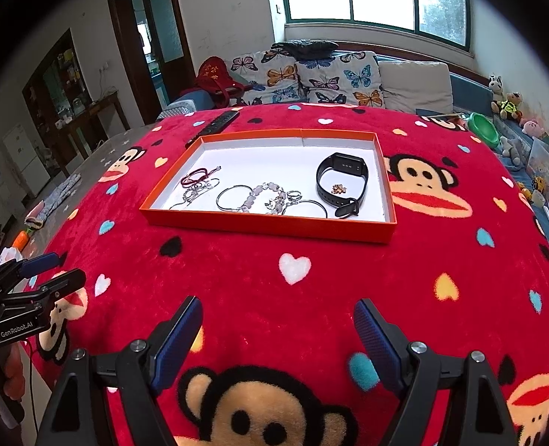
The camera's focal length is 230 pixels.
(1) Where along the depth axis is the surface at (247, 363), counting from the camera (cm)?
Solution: 15.2 cm
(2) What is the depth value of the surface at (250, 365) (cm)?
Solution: 15.0 cm
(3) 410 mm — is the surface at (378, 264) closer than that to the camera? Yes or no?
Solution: Yes
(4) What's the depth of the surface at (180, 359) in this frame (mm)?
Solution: 74 mm
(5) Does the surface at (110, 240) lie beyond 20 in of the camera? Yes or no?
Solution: No
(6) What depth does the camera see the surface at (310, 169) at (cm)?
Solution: 30.4 cm
